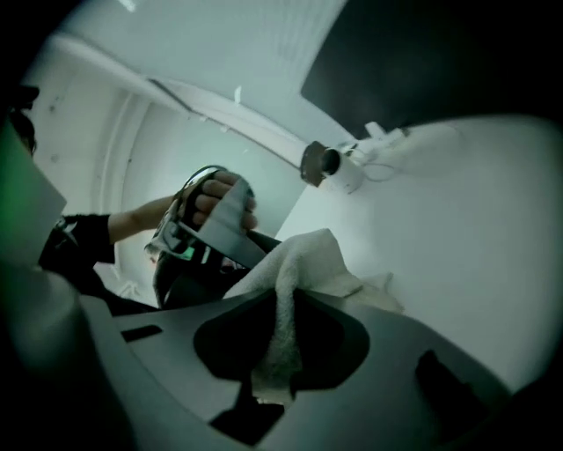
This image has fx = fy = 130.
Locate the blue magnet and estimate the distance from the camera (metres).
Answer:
not visible
